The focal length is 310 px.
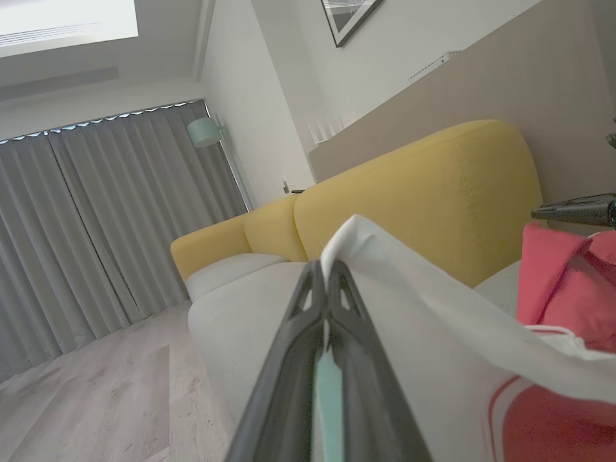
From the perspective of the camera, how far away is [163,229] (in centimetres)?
337.6

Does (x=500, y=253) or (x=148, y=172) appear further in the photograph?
(x=148, y=172)

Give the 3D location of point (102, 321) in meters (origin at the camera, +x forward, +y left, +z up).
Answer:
(3.096, 2.013, -0.893)

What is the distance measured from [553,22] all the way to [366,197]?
0.645 metres

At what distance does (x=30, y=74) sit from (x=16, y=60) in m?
0.210

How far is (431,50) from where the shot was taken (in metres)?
1.282

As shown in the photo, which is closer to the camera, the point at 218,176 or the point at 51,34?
the point at 51,34

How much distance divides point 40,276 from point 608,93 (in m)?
3.957

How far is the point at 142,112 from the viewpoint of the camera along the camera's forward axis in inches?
132.51

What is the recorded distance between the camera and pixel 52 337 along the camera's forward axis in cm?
291.9

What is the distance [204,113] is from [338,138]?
8.281 feet

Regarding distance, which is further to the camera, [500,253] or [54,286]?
[54,286]

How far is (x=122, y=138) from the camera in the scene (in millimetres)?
3284

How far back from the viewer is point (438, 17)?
1204 millimetres

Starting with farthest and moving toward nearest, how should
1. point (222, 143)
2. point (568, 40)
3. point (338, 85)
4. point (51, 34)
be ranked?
point (222, 143), point (51, 34), point (338, 85), point (568, 40)

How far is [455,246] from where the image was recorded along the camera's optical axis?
2.558 feet

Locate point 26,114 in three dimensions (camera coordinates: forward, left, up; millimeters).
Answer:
(2931, 2582, 1072)

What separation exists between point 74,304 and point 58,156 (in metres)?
1.421

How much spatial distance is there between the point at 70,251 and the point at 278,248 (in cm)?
228.9

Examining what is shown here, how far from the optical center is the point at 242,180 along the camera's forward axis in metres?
3.463

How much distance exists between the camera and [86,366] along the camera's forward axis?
89.09 inches

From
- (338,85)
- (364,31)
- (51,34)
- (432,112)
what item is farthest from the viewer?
(51,34)

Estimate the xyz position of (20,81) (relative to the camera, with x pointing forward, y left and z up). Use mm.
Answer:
(2665, 2409, 1252)
